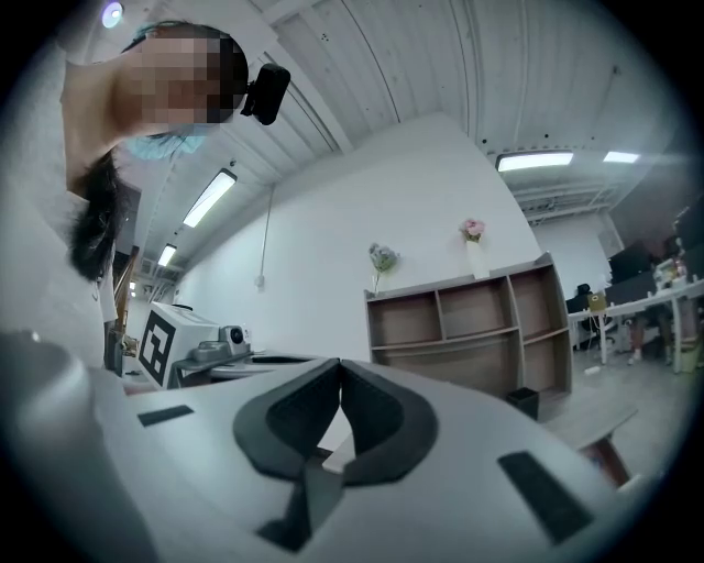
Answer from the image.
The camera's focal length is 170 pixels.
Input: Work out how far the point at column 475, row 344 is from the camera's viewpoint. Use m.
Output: 0.603 m
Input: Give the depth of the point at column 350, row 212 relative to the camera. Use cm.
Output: 113.1 cm
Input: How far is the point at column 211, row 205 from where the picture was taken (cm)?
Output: 145.2 cm
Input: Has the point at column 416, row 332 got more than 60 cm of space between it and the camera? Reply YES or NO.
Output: YES
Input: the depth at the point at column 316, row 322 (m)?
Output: 1.039 m
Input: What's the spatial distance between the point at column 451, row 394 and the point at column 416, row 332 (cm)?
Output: 76.6 cm
